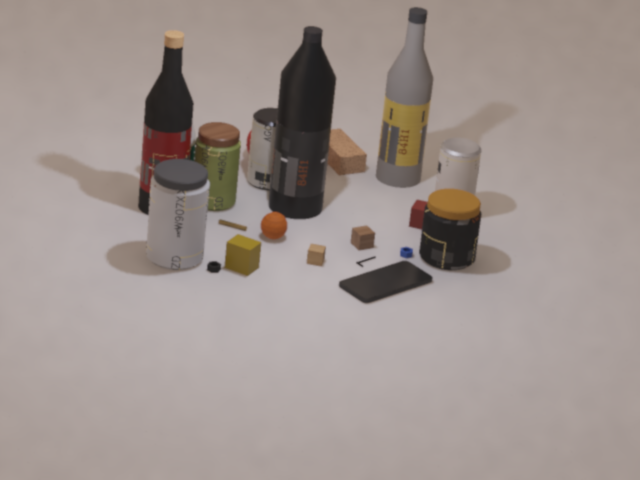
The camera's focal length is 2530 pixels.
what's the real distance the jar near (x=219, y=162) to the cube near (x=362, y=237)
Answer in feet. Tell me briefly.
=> Close to 0.8 feet.
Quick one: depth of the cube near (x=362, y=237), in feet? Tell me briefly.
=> 13.0 feet.
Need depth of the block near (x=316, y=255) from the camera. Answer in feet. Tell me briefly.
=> The camera is 12.8 feet from the block near (x=316, y=255).
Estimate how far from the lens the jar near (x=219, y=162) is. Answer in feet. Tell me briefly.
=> Its depth is about 13.1 feet.
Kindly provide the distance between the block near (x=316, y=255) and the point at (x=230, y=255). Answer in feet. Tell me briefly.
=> 0.5 feet or so.
